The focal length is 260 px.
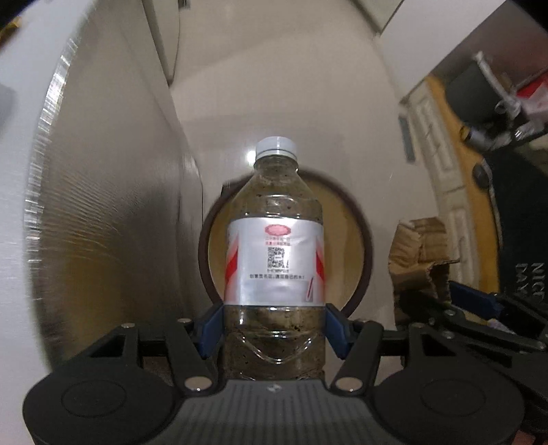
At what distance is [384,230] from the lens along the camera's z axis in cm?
91.2

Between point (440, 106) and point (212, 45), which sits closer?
point (440, 106)

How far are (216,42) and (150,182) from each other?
1075 millimetres

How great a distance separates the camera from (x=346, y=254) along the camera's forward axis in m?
0.413

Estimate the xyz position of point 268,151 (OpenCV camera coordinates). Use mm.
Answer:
(-3, -57, 140)

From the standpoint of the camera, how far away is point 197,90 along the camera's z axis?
84.9cm

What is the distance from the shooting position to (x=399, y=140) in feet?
3.128

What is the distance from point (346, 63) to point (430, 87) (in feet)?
1.405

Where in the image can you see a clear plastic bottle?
(274, 259)

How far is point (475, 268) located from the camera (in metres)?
0.748

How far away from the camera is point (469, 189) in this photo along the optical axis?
2.386 feet

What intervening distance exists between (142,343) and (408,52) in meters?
1.359

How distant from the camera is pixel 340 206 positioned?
1.259ft

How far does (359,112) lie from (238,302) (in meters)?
1.100

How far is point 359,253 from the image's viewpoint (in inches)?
14.83

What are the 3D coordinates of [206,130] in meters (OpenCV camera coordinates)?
(-0.244, -0.441, 0.844)

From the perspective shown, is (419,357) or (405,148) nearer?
(419,357)

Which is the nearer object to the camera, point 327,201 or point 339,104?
point 327,201
